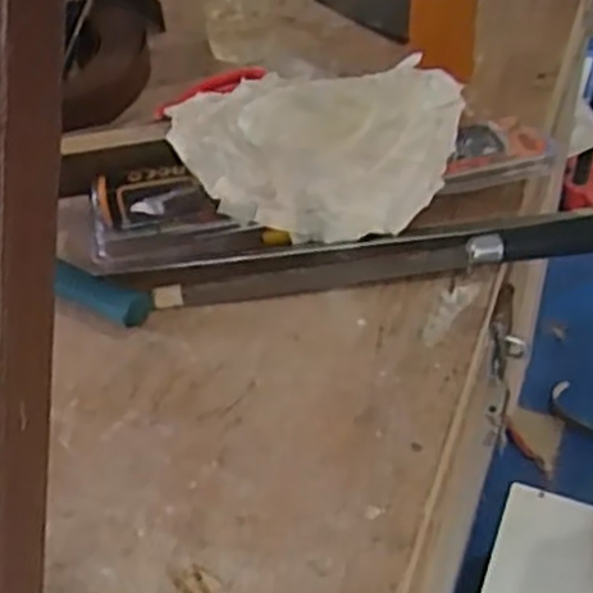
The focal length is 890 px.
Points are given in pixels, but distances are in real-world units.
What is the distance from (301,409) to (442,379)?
8.2 cm

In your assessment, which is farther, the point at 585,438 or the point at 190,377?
the point at 585,438

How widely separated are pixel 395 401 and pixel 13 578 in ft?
0.901

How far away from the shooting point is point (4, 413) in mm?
238

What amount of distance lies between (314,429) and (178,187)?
0.626 ft

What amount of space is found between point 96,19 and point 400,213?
0.319 metres

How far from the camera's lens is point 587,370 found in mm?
1372

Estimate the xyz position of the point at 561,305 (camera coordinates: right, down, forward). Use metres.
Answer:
(0.454, 0.015, 1.507)

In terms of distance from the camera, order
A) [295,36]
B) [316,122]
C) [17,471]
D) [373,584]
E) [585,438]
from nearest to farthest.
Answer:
1. [17,471]
2. [373,584]
3. [316,122]
4. [295,36]
5. [585,438]

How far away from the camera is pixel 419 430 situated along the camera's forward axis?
1.579ft

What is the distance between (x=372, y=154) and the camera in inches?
22.47

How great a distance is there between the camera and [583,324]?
57.34 inches

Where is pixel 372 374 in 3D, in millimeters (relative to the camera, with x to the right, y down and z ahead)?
(44, 45, 509)

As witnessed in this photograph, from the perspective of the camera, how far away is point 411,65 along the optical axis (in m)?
0.612

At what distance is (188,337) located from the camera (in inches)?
21.05

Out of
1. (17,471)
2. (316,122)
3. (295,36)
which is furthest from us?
(295,36)

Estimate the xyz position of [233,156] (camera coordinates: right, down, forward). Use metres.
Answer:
(-0.040, -0.088, 0.567)

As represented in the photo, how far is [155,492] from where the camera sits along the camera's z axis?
1.533ft

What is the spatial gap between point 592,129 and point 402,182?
3.308ft

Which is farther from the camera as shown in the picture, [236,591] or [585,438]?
[585,438]

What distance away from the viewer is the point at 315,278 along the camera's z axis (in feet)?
1.825

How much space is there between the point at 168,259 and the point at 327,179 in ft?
0.374

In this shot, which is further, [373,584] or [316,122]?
[316,122]
